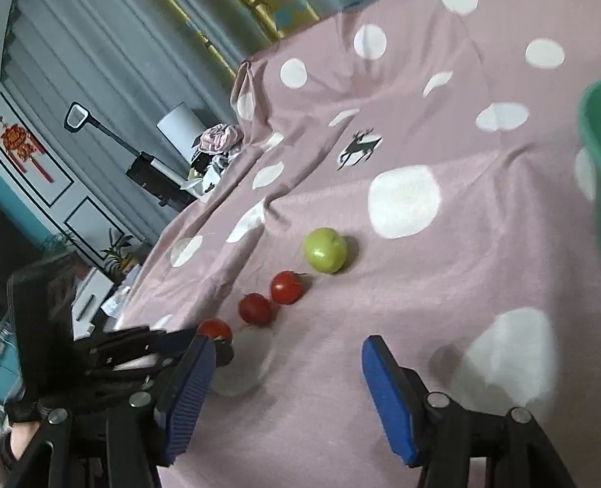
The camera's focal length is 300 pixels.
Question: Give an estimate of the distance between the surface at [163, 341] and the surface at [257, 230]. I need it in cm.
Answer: ~16.7 cm

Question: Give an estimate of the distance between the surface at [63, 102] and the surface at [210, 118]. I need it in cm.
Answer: ~126.0 cm

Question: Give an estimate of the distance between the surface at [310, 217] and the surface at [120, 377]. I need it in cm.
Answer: ~23.6 cm

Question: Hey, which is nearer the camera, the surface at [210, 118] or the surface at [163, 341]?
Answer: It looks like the surface at [163, 341] is nearer.

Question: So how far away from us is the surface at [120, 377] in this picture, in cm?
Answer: Depth: 14.9 cm.

